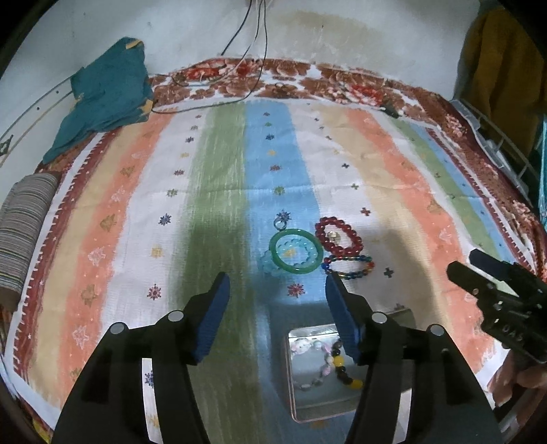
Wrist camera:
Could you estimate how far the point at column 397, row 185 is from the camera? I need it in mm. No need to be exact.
Somewhere near 395 millimetres.
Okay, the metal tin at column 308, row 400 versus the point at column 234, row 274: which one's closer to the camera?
It's the metal tin at column 308, row 400.
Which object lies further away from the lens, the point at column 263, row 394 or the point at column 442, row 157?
My answer is the point at column 442, row 157.
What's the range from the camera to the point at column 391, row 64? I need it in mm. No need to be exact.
707 millimetres from the camera.
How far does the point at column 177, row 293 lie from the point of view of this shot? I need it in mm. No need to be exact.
Roughly 237 millimetres.
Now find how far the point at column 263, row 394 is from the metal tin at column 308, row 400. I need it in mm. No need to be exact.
Roughly 51 millimetres.
